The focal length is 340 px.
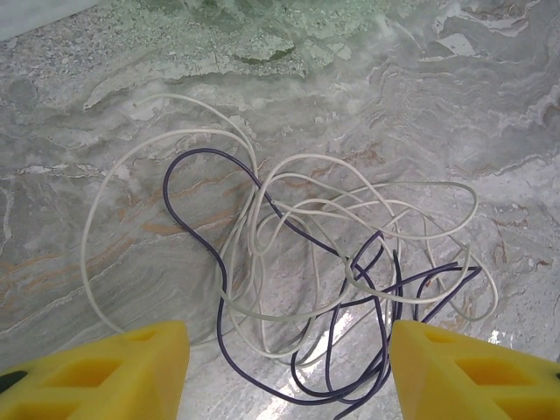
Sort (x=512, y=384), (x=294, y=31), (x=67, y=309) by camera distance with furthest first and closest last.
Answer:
(x=294, y=31)
(x=67, y=309)
(x=512, y=384)

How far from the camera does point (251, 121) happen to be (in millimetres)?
183

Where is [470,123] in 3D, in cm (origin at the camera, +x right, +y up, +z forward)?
(13.4, 6.3, 24.6)

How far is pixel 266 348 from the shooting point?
15.9 cm

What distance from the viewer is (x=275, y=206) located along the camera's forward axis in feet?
0.57

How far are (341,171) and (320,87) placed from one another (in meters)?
0.05

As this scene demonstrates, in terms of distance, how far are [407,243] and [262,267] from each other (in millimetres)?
98

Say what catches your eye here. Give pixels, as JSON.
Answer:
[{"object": "dark cable", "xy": [203, 150]}, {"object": "white cable", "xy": [192, 131]}]

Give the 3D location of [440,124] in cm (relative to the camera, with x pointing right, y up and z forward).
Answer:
(10.7, 5.9, 23.5)

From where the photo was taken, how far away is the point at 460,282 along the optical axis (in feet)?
0.67

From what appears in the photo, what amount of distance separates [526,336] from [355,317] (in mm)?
131

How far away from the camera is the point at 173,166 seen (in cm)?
16.2

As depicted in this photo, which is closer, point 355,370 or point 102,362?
point 102,362

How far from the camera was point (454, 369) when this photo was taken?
65 mm

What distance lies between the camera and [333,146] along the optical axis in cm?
19.8

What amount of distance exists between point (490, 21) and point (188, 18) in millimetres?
251

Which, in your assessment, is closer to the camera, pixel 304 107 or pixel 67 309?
pixel 67 309

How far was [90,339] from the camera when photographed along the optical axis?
0.446 ft
